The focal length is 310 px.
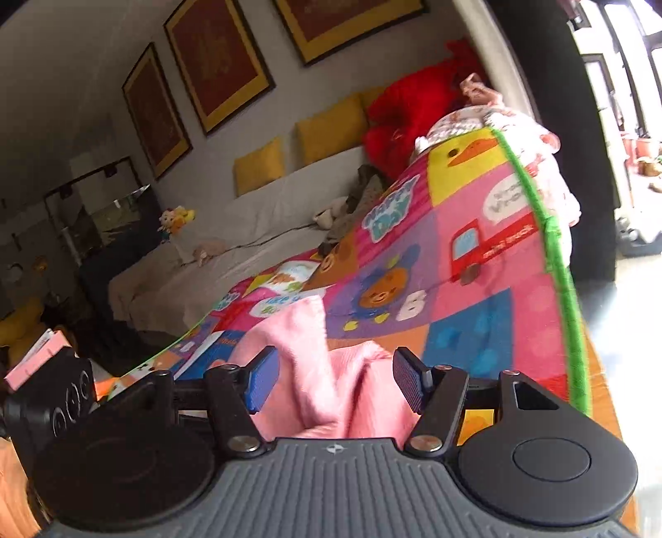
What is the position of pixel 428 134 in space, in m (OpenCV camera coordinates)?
(0.251, -0.388, 0.727)

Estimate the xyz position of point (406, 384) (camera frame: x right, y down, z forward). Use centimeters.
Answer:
(2.7, 3.9, 11.0)

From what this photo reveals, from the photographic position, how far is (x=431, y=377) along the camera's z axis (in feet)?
0.312

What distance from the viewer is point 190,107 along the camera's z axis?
1.745m

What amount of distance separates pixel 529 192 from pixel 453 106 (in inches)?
26.83

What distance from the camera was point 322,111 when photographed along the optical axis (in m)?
1.372

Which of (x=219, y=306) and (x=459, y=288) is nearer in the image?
(x=459, y=288)

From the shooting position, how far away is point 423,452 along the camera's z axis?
5.4 centimetres

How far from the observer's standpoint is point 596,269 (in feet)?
2.650

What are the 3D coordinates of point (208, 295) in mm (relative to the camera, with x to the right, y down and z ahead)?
(-504, 59, 1172)

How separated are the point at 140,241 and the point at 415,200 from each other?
2456mm

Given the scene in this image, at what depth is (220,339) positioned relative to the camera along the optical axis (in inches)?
20.10

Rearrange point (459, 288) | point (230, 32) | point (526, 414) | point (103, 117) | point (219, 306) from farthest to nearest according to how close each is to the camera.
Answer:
point (103, 117) → point (230, 32) → point (219, 306) → point (459, 288) → point (526, 414)

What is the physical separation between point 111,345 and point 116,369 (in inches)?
17.59

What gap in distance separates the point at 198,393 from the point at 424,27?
1.444m

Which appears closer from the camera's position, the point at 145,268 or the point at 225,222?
the point at 225,222

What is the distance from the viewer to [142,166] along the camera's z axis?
7.635ft

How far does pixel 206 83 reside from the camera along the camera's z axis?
157.7 centimetres

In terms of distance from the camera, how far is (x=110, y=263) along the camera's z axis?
1.998m

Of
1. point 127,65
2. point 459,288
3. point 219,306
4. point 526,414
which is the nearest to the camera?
point 526,414

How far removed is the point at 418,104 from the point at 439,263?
2.409 ft

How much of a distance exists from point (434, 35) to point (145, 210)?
8.773 ft
